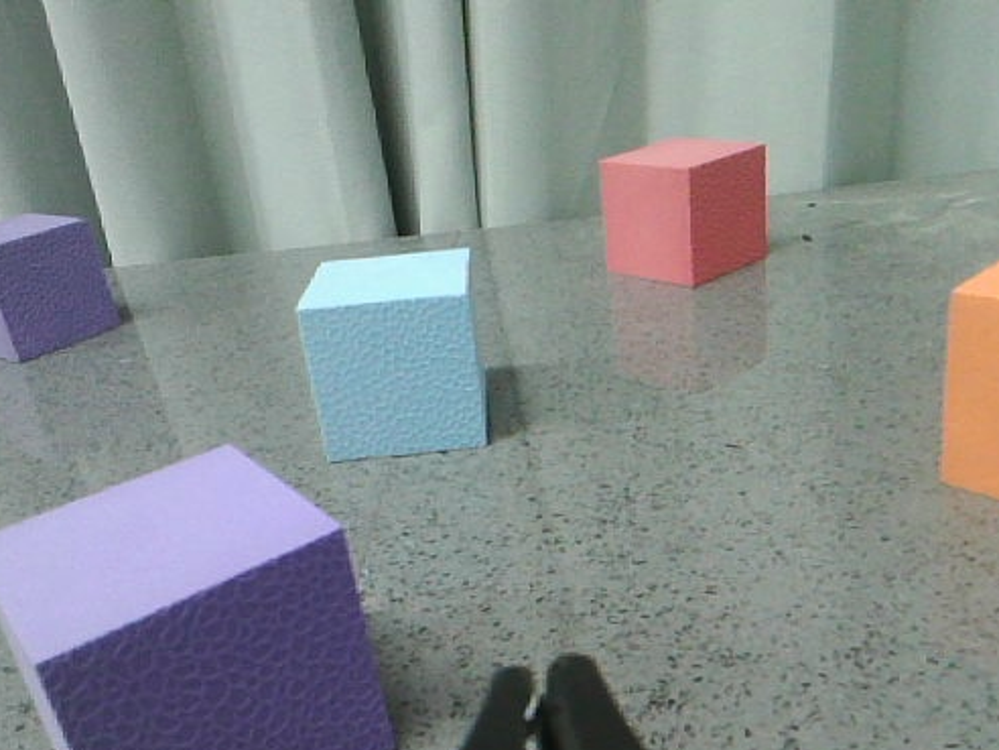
Could you tell me the width of the smoother blue block? Answer in centimetres. Use a full sentence.

The physical width of the smoother blue block comes out to 6.0 cm.

Depth of the purple cube seen at (179, 608) from the viewer? Answer in centimetres. Use a full sentence.

The camera sees the purple cube seen at (179, 608) at a depth of 18.7 cm.

Which of the pink cube seen at (685, 202) and the smoother blue block is at the front, depth-wise? Use a full sentence.

Between the smoother blue block and the pink cube seen at (685, 202), the nearer to the camera turns out to be the smoother blue block.

